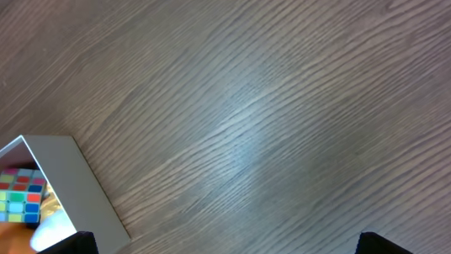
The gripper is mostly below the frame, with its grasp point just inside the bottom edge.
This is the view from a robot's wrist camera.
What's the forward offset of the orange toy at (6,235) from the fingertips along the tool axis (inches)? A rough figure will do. approx. 9 in
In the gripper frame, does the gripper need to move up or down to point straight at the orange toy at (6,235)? down
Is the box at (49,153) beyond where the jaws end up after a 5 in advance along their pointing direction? yes
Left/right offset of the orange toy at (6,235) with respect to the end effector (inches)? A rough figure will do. 12 in to the left
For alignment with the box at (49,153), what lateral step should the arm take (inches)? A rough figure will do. 9 in to the left
